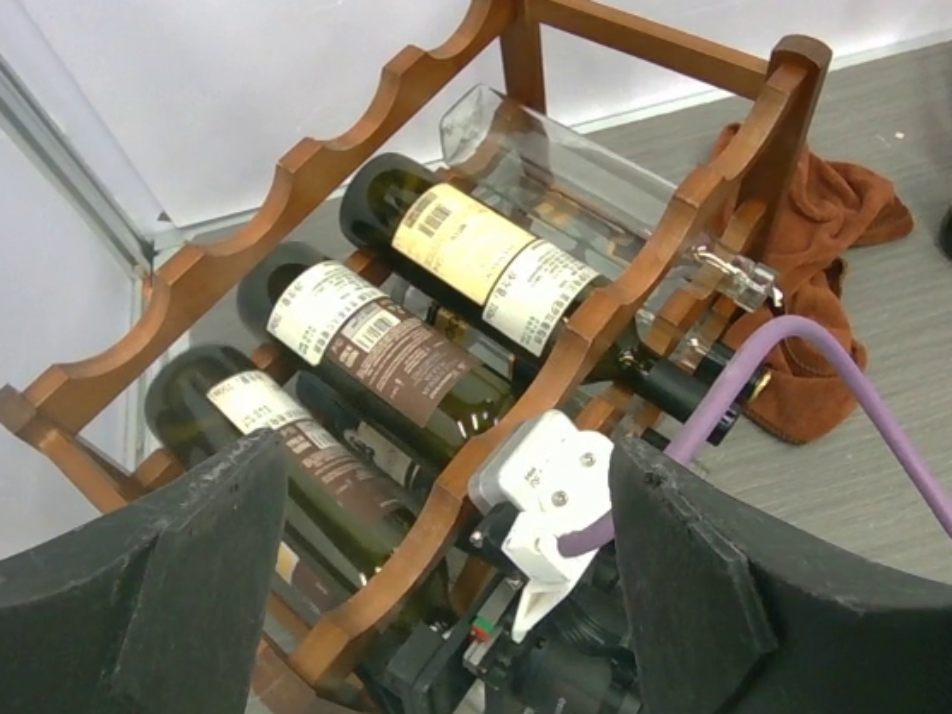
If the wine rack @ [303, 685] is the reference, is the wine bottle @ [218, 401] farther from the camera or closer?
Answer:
farther
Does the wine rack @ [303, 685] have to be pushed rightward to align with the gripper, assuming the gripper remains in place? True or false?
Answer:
true
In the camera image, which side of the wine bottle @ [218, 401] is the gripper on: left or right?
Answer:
right
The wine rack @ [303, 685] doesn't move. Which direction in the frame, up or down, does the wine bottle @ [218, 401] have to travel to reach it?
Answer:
down
